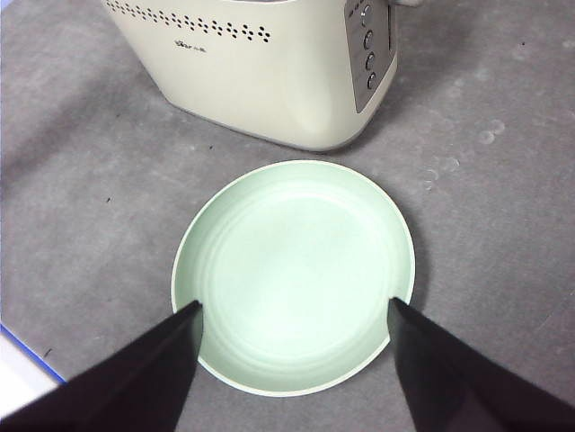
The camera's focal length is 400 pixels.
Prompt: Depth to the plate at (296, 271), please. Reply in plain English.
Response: The estimated depth of the plate at (296, 271) from the camera is 350 mm.

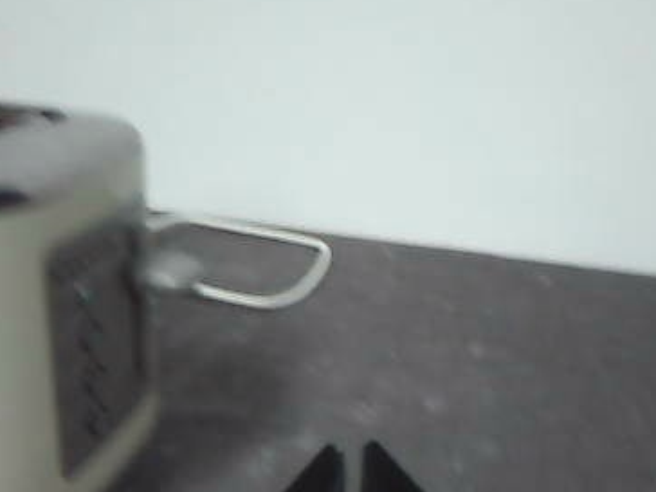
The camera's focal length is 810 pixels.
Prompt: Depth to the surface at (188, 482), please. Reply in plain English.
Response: The estimated depth of the surface at (188, 482) from the camera is 425 mm.

